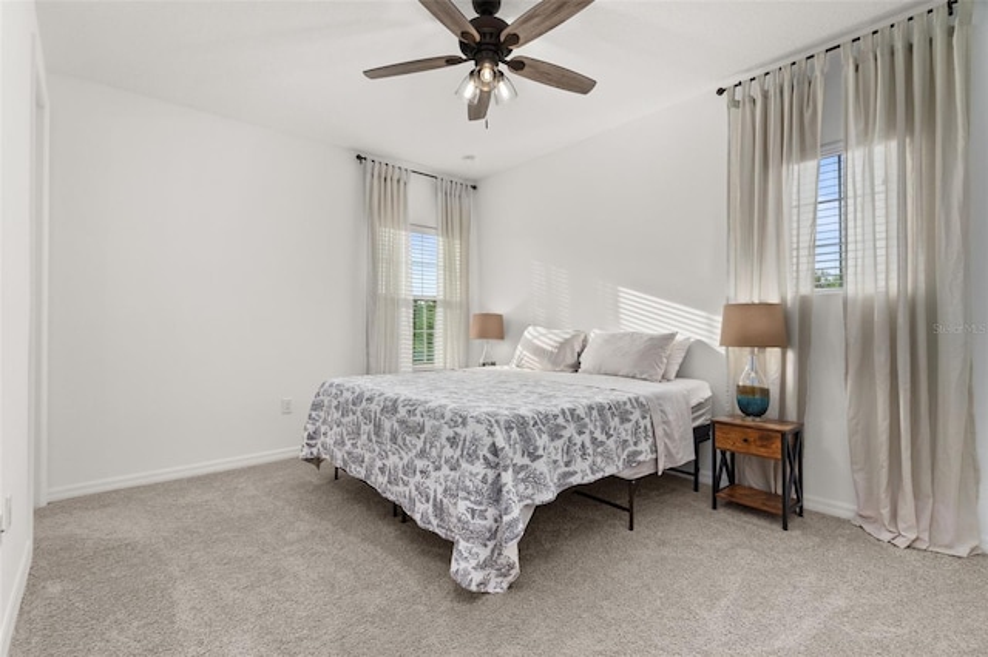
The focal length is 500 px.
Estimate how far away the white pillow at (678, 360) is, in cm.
355.3
